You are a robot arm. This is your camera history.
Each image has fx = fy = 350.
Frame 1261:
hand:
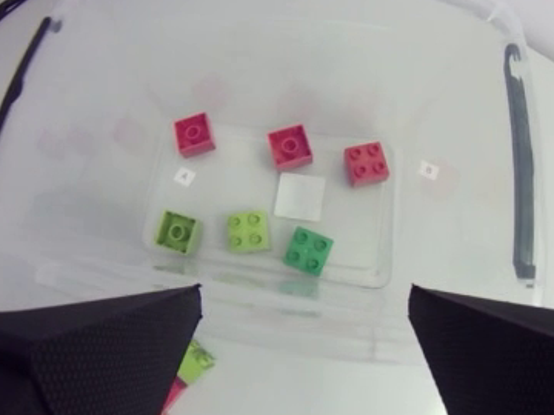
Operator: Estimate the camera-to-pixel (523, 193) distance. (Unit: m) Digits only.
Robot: 0.132
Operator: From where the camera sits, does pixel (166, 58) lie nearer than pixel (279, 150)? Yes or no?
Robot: yes
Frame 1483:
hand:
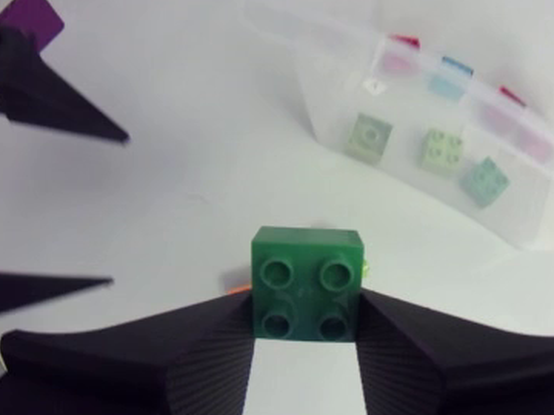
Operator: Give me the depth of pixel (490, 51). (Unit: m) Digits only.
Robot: 0.247
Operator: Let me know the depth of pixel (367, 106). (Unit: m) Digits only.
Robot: 0.193
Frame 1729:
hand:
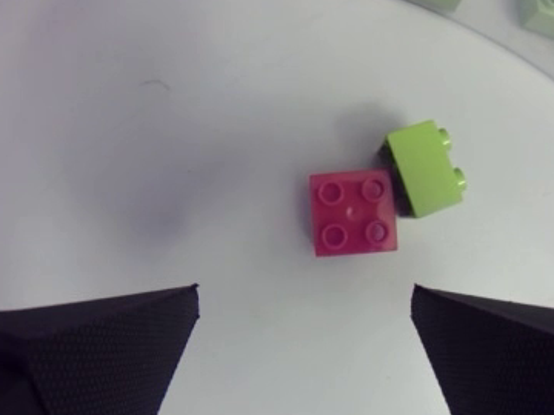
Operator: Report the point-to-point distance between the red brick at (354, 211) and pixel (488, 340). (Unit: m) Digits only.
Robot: 0.074
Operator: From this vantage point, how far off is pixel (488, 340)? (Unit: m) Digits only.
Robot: 0.060
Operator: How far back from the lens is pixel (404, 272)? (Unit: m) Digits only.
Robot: 0.143
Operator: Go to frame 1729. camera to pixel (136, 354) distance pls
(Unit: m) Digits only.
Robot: 0.070
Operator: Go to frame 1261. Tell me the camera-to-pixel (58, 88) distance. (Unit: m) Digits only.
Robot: 0.185
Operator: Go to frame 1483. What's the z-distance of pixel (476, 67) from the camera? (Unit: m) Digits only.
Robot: 0.272
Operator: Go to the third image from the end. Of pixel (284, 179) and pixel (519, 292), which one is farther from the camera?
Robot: pixel (284, 179)
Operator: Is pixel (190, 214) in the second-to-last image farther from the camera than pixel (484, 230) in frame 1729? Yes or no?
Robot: yes
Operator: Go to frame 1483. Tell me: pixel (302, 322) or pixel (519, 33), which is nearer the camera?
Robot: pixel (302, 322)
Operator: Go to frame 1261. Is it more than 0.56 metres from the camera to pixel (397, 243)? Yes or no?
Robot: no
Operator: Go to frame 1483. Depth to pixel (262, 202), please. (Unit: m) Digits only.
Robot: 0.288
